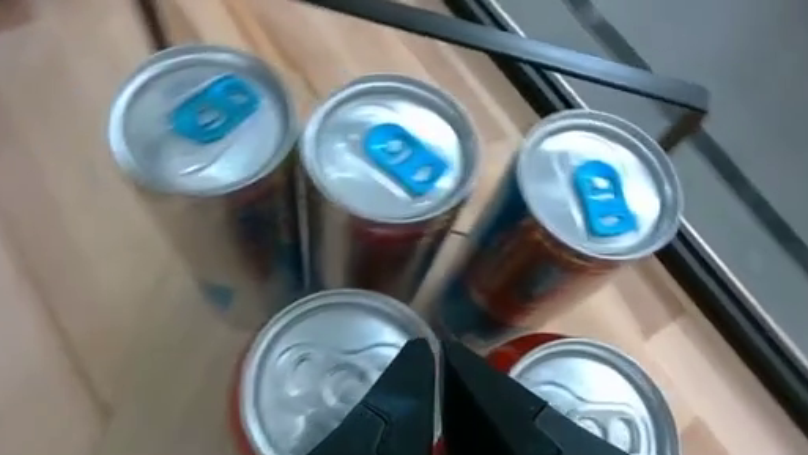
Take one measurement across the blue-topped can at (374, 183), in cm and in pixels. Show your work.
Physical size ≈ 4.6 cm
Edges: (305, 173), (467, 198)
Size in the image = √((467 − 305)² + (198 − 173)²) = 164 px
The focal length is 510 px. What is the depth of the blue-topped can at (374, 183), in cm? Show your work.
Depth = focal length × physical size ÷ size in the image = 510 × 4.6 ÷ 164 = 14.3 cm
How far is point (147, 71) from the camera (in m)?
0.147
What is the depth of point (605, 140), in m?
0.161
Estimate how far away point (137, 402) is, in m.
0.280
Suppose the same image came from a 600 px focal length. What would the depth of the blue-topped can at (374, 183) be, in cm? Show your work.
Depth = focal length × physical size ÷ size in the image = 600 × 4.6 ÷ 164 = 16.8 cm
